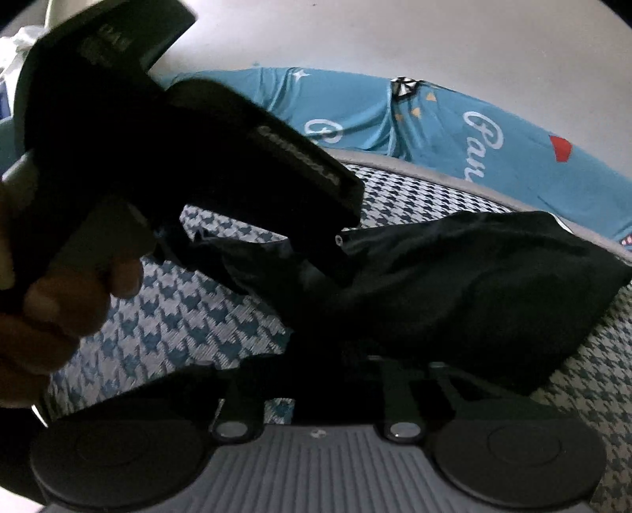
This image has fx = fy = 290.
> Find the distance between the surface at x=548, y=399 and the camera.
Approximately 139 millimeters.
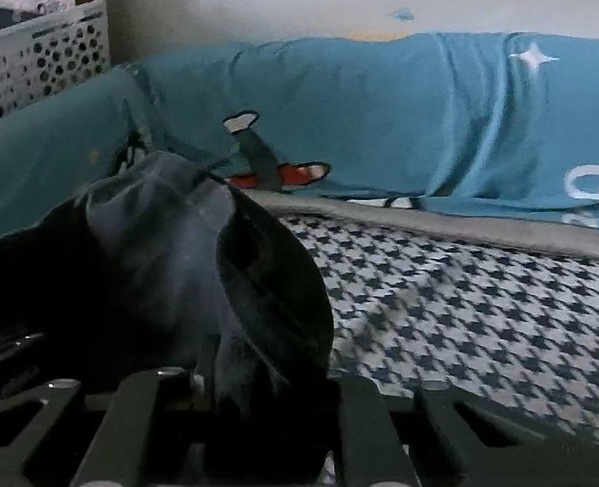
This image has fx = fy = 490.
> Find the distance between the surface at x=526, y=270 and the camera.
Approximately 392 millimeters.
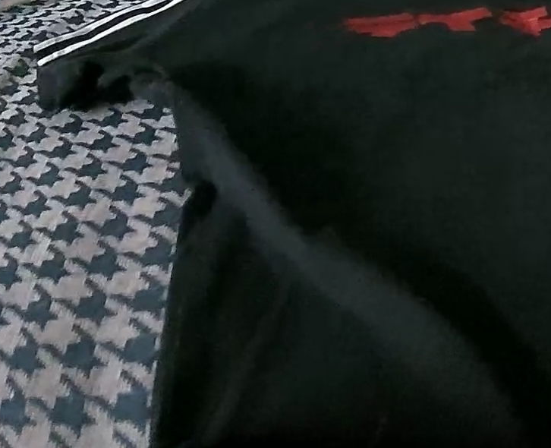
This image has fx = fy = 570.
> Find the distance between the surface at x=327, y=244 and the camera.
Approximately 185 millimeters.
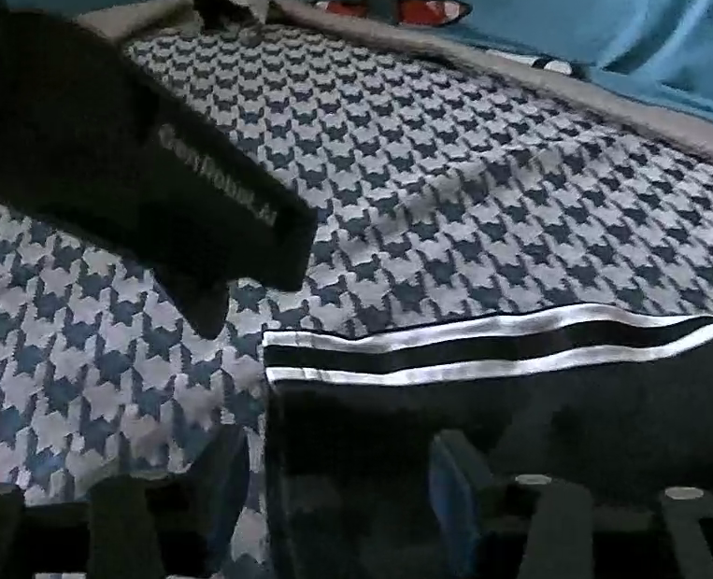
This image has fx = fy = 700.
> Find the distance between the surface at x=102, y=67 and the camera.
Approximately 115 millimeters.
